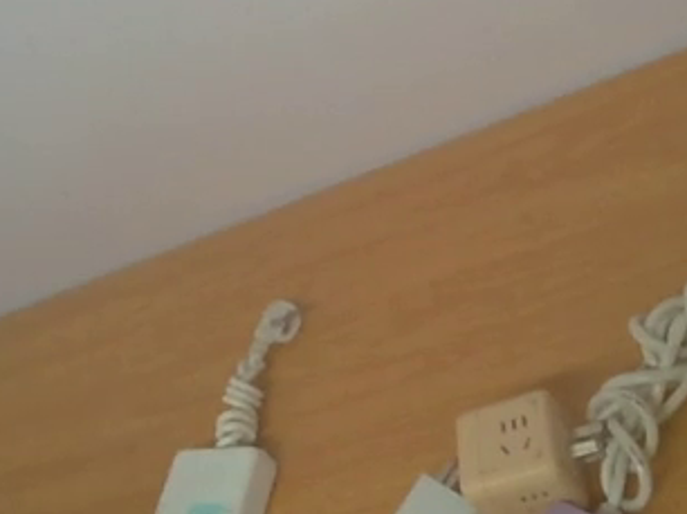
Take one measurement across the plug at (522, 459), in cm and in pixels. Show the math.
Real size ~ 6.1 cm
Edge pixels: (460, 479), (568, 446)
Size in pixels = sqrt((568 - 460)**2 + (479 - 446)**2) = 113 px
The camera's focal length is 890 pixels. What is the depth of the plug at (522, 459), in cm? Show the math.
Distance from the camera = focal length * real size / size in pixels = 890 * 6.1 / 113 = 48.0 cm
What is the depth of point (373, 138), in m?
0.764
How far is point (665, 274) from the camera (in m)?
0.566
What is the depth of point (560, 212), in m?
0.643
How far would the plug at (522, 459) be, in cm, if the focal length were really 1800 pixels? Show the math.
Distance from the camera = focal length * real size / size in pixels = 1800 * 6.1 / 113 = 97.2 cm
